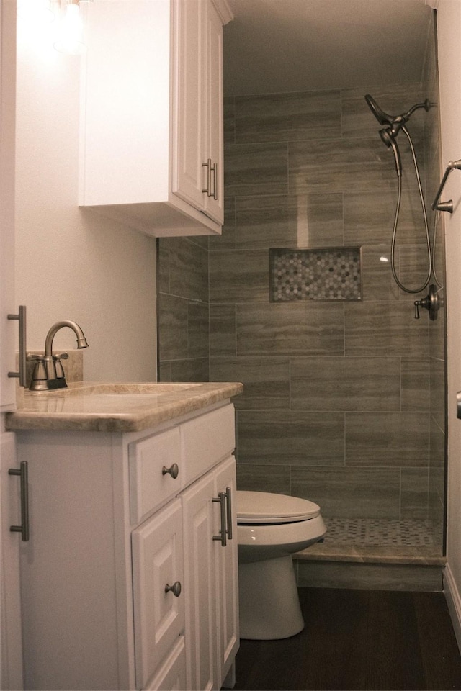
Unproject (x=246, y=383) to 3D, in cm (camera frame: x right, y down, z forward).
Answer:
(9, 21, 377)

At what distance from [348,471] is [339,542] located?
60cm

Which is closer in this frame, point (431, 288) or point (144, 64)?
point (144, 64)

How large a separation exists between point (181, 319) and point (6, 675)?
222 cm

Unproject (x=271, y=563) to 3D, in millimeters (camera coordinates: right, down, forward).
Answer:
(146, 785, 2414)

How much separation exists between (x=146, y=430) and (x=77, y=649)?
406mm

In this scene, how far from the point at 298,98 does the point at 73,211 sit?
2.10 m

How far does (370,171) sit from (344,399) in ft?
4.08

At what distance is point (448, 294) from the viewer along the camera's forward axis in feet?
8.44

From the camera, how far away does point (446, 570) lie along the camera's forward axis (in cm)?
272

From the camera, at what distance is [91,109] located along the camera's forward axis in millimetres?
2090

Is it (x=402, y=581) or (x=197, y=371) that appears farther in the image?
(x=197, y=371)

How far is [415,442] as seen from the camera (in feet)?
11.7

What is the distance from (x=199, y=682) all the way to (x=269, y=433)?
2.19m

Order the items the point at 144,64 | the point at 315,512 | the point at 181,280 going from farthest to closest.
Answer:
the point at 181,280 > the point at 315,512 > the point at 144,64

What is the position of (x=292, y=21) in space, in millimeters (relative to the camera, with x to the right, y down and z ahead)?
(266, -1401, 2900)

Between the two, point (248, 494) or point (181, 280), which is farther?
point (181, 280)

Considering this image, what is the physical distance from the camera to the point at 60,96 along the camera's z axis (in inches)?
77.9

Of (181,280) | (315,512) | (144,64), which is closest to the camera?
(144,64)

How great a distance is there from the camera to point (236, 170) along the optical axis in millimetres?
3797

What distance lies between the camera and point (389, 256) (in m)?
3.62

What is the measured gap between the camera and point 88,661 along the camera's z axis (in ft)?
3.91

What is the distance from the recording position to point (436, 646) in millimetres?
2301
